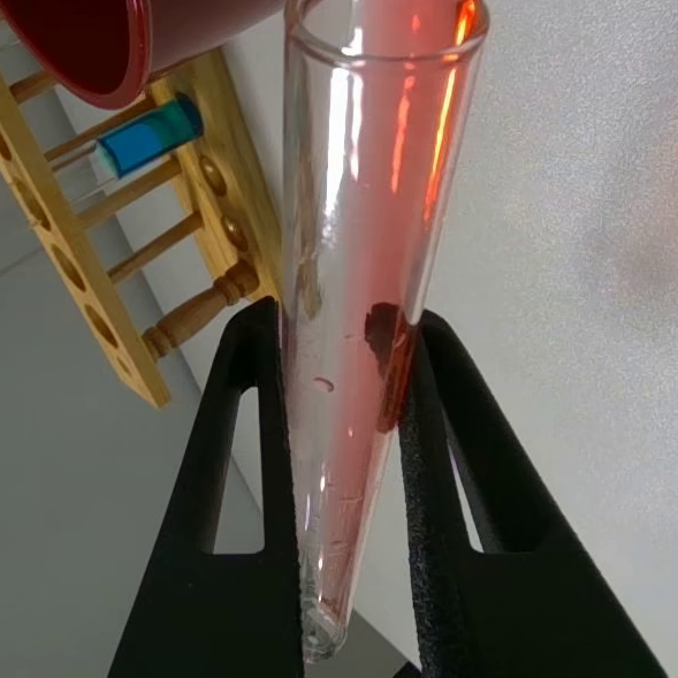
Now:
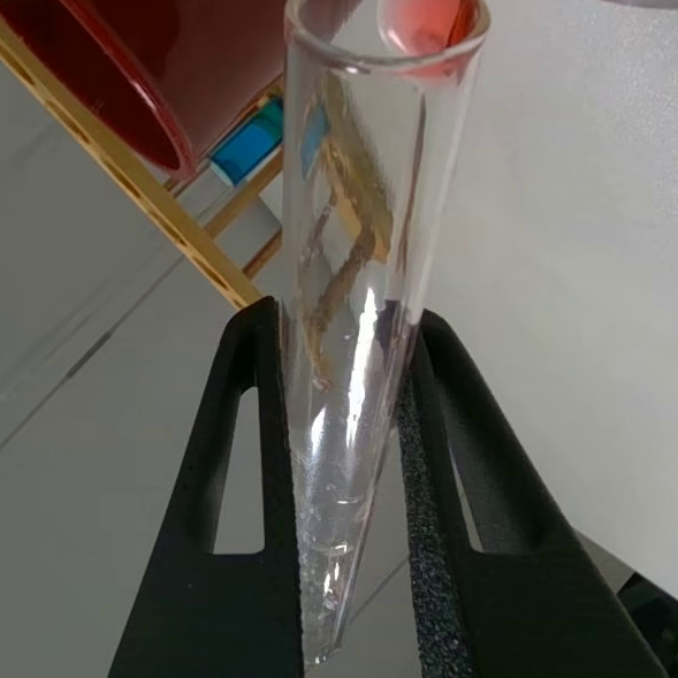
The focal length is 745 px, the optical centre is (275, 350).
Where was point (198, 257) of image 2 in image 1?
[61, 247]
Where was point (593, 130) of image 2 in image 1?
[536, 189]
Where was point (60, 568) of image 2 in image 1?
out of view
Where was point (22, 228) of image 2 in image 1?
out of view
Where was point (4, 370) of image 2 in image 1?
out of view
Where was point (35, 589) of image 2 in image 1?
out of view
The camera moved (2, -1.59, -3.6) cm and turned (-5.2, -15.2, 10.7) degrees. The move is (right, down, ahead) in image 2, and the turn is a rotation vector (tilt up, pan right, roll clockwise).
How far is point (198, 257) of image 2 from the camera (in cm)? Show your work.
In image 1: (61, 247)
Lens distortion: small
Without the rotation = (61, 247) rotated by (5.2, 15.2, -10.7) degrees = (241, 205)
Disparity in y = 205 - 257 = -52 px
Pixels from centre = 205 - 350 = -145 px
Depth = (focal length · move down - pixels from centre · move ahead) / disparity = (745 · (-1.59) - (-145) · (-3.6)) / (-52) = (-1184.55 - 522) / (-52) = -1706.55 / (-52) = 32.8 cm
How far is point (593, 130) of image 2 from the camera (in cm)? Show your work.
In image 1: (536, 189)
Lens distortion: small
Without the rotation = (536, 189) rotated by (5.2, 15.2, -10.7) degrees = (748, 14)
Disparity in x = 748 - 593 = 155 px
Pixels from centre = 748 - 275 = 473 px
Depth = (focal length · move right - pixels from centre · move ahead) / disparity = (745 · 2 - 473 · (-3.6)) / 155 = (1490 - (-1702.8)) / 155 = 3192.8 / 155 = 20.6 cm
